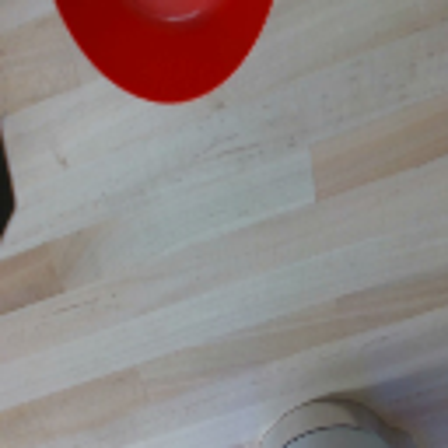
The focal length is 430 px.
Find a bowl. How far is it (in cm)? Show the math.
Position in the image: (166, 43)
Opposite edges: (82, 50), (250, 50)
Size in pixels = 250 - 82 = 168 px
Real size ~ 8.7 cm
Depth = focal length * real size / size in pixels = 430 * 8.7 / 168 = 22.3 cm
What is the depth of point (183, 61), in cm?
23.8
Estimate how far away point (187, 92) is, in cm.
22.8
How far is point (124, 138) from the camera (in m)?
0.279
